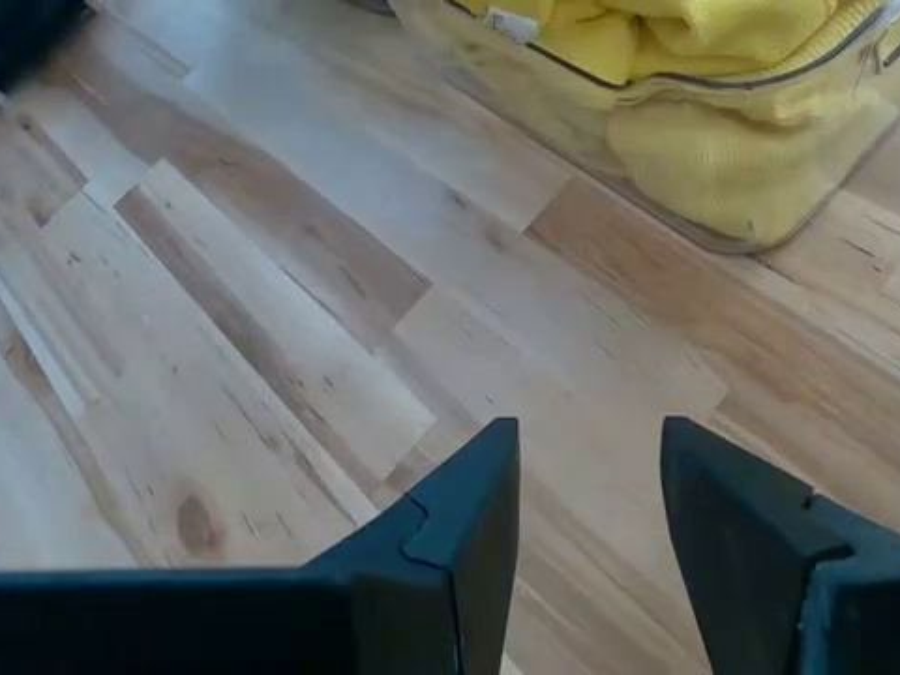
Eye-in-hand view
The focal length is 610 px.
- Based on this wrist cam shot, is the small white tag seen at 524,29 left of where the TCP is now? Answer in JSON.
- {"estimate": true}
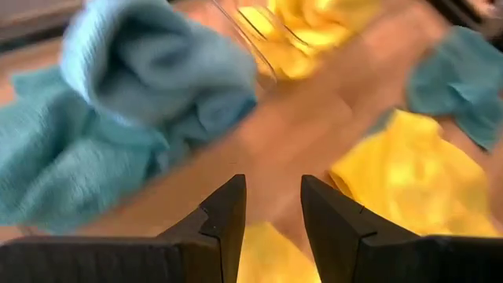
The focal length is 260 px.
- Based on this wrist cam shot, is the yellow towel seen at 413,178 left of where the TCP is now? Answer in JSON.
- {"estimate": false}
